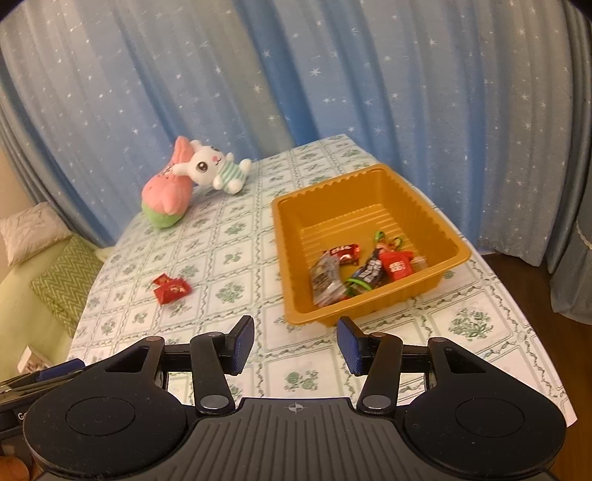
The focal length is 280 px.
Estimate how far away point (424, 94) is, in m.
0.690
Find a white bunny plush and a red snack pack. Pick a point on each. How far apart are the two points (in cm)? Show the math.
White bunny plush: pixel (208, 166), depth: about 63.7 cm
Red snack pack: pixel (348, 254), depth: about 38.7 cm
Offset in the image plane: about 36.3 cm
Depth offset = 63.7 - 38.7 = 25.0 cm
Total distance = sqrt(offset in the image plane^2 + depth offset^2) = sqrt(36.3^2 + 25.0^2) = 44.1 cm
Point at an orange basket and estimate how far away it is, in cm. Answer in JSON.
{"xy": [344, 209], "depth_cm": 47.7}
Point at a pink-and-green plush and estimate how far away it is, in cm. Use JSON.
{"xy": [167, 192], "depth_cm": 61.4}
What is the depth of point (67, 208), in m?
1.135
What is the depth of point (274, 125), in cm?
77.5
